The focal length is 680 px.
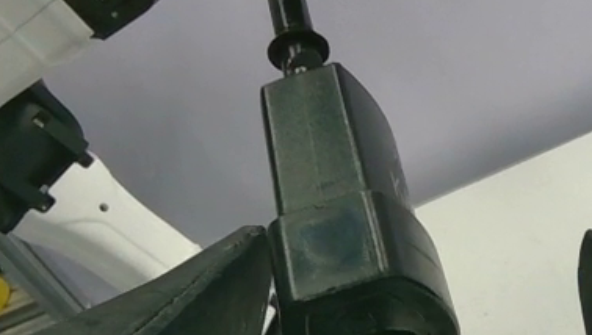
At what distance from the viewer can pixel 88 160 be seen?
544 mm

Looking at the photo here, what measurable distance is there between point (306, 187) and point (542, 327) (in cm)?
58.5

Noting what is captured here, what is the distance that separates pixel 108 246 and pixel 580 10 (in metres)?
0.585

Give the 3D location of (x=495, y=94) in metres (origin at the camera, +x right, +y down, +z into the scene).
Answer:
(0.249, -0.091, 0.820)

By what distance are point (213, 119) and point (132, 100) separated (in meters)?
0.086

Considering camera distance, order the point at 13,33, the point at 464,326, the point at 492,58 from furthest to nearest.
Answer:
the point at 492,58 → the point at 464,326 → the point at 13,33

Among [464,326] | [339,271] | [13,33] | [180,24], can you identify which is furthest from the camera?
[180,24]

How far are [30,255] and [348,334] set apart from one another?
2.554 feet

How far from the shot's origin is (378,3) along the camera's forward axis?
2.430 ft

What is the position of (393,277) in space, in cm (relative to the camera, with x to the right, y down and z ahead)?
(1.6, 1.8, 10.8)

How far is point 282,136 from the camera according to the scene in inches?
5.07

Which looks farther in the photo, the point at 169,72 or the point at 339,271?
the point at 169,72

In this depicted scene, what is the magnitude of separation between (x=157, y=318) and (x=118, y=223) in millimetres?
456

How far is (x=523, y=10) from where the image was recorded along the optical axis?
76.4 centimetres

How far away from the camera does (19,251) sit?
820 mm

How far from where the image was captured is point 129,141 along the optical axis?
0.798 meters

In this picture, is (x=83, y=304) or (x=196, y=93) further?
(x=83, y=304)

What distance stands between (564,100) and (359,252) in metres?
0.807

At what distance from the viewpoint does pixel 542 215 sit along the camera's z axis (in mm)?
747

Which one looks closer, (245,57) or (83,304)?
(245,57)

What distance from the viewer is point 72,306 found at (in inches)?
34.65

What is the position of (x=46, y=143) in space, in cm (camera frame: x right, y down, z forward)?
(-17.0, -1.7, 52.1)

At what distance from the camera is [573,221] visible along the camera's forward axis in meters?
0.718
